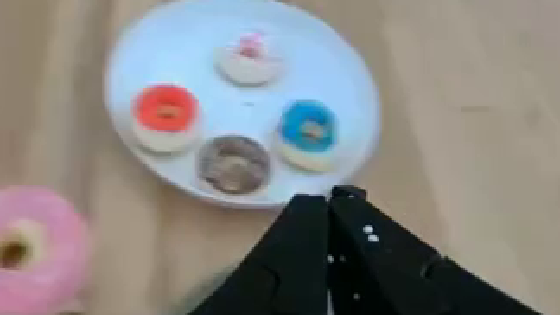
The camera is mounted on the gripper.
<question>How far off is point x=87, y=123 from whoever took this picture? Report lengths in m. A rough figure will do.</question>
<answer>0.38 metres</answer>
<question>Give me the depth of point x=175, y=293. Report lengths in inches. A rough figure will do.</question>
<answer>13 inches</answer>
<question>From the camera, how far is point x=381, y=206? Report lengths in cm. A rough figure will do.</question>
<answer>38 centimetres</answer>
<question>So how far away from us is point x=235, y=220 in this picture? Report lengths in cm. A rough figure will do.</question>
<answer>36 centimetres</answer>
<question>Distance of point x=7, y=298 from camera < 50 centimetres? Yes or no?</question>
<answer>yes</answer>
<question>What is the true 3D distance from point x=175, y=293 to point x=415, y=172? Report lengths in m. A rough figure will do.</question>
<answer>0.19 metres</answer>
